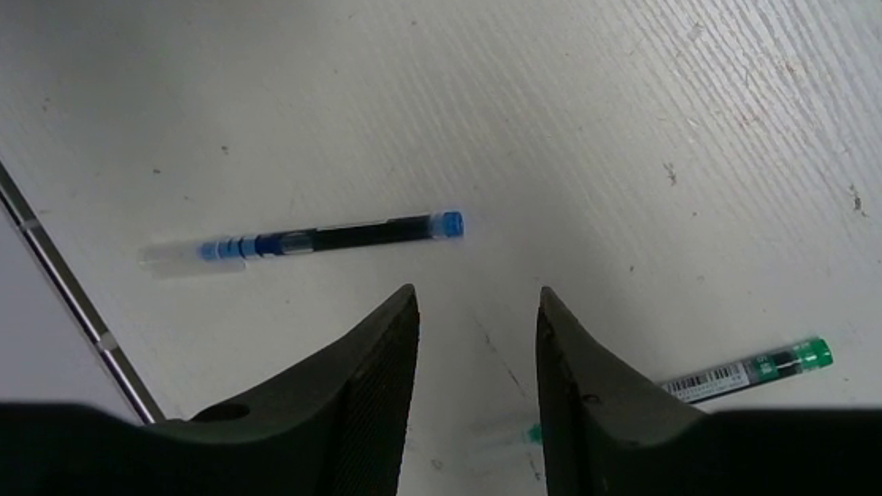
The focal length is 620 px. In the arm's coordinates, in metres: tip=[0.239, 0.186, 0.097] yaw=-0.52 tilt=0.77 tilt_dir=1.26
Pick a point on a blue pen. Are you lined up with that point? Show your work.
Blue pen: pixel (312, 241)
Spot straight below the gripper: (532, 244)
Error right in the picture ≈ -0.088 m
Error up in the picture ≈ -0.002 m
Picture right, in the arm's axes = (cos(yaw), sin(yaw)) = (cos(-0.52), sin(-0.52)) = (0.868, -0.497)
Picture up, in the arm's axes = (-sin(yaw), cos(yaw)) = (0.497, 0.868)
Move = error right × picture right + error up × picture up = -0.088 × (0.868, -0.497) + (-0.002) × (0.497, 0.868) = (-0.077, 0.042) m
Target = tip + move = (0.239, 0.186) + (-0.077, 0.042) = (0.162, 0.228) m
Length of the move = √((-0.077)² + 0.042²) = 0.088 m
Lined up (within 0.02 m)? 0.088 ≥ 0.02, so no
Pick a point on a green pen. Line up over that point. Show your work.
Green pen: pixel (748, 368)
Spot straight below the gripper: (532, 244)
Error right in the picture ≈ 0.078 m
Error up in the picture ≈ -0.040 m
Picture right, in the arm's axes = (cos(yaw), sin(yaw)) = (cos(-0.52), sin(-0.52)) = (0.868, -0.497)
Picture up, in the arm's axes = (-sin(yaw), cos(yaw)) = (0.497, 0.868)
Move = error right × picture right + error up × picture up = 0.078 × (0.868, -0.497) + (-0.040) × (0.497, 0.868) = (0.048, -0.073) m
Target = tip + move = (0.239, 0.186) + (0.048, -0.073) = (0.287, 0.113) m
Length of the move = √(0.048² + (-0.073)²) = 0.087 m
Already lined up (within 0.02 m)? 0.087 ≥ 0.02, so no
